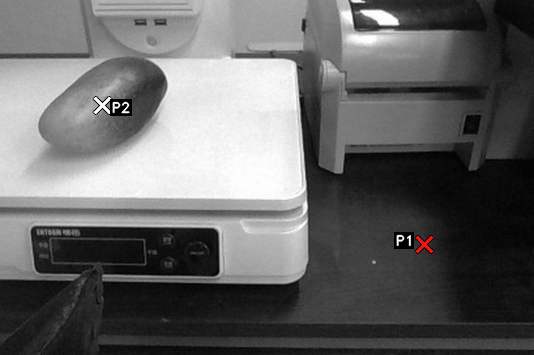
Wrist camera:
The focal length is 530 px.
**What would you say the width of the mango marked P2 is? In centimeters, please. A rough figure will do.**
About 6 cm

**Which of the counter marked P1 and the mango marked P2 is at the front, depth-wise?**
The mango

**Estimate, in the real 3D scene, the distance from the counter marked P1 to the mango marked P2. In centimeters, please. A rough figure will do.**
About 29 cm

